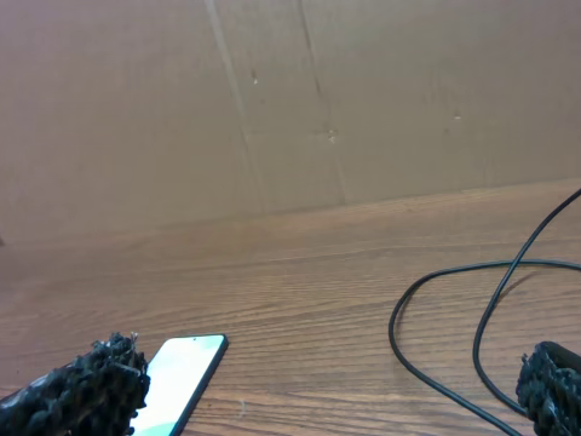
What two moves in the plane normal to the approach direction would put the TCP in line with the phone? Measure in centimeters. Left 15.4 centimetres and down 21.7 centimetres.
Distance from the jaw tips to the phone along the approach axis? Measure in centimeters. 21.4 centimetres.
